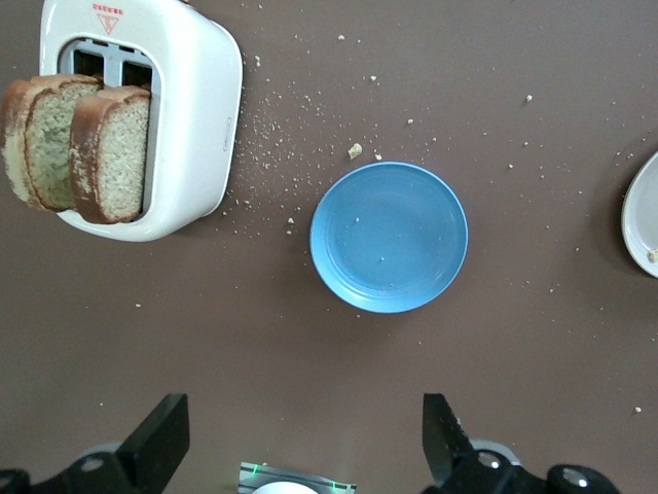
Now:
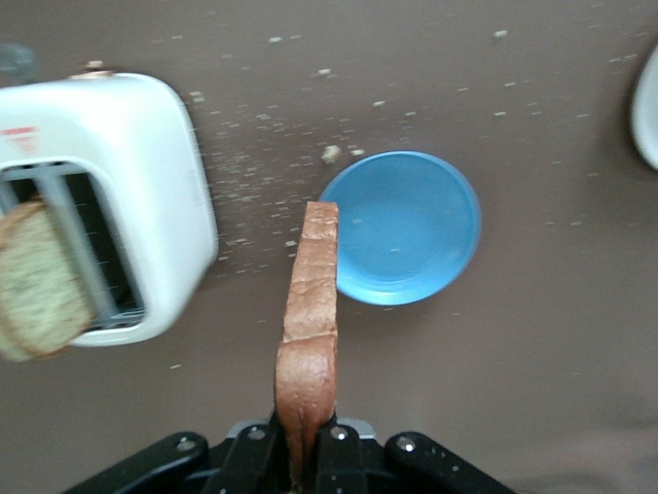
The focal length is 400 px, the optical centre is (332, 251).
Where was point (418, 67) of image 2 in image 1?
[453, 102]
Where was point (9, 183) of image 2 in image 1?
[75, 53]
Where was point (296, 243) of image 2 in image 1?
[295, 222]
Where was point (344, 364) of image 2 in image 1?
[299, 359]
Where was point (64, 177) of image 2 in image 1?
[125, 65]
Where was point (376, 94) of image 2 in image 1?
[411, 112]
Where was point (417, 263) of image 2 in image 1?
[399, 279]
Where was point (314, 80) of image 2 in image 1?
[362, 83]
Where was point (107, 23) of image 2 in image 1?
out of view
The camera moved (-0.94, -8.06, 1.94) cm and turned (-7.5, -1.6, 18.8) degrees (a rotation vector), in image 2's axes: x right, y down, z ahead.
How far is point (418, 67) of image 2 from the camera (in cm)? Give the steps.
Same point in image 1: (453, 102)
Lens distortion: small
With the camera's turn undone = (453, 102) rotated by (7.5, 1.6, -18.8) degrees = (406, 2)
Parallax in y = 2 - 67 = -65 px
Pixels from centre = 2 - 251 = -249 px
Depth = (focal length * move down - pixels from centre * move ahead) / parallax = (400 * (-8.06) - (-249) * 1.94) / (-65) = (-3224 - (-483.06)) / (-65) = -2740.94 / (-65) = 42.2 cm
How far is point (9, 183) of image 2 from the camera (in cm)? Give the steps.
Same point in image 1: (75, 53)
Lens distortion: small
With the camera's turn undone = (75, 53) rotated by (7.5, 1.6, -18.8) degrees = (15, 88)
Parallax in y = 88 - 183 = -95 px
Pixels from centre = 88 - 251 = -163 px
Depth = (focal length * move down - pixels from centre * move ahead) / parallax = (400 * (-8.06) - (-163) * 1.94) / (-95) = (-3224 - (-316.22)) / (-95) = -2907.78 / (-95) = 30.6 cm
